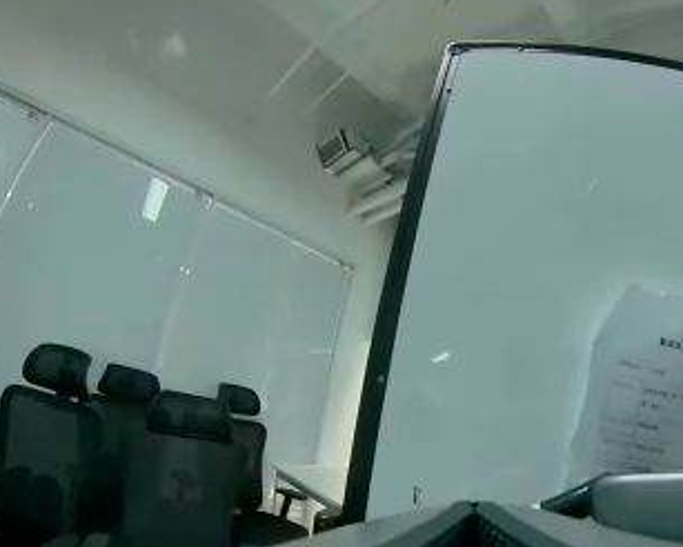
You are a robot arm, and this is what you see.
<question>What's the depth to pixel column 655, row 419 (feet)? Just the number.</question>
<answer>0.5</answer>
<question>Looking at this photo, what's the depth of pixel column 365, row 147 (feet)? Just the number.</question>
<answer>8.5</answer>
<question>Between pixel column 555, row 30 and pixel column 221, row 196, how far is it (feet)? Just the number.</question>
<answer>7.7</answer>
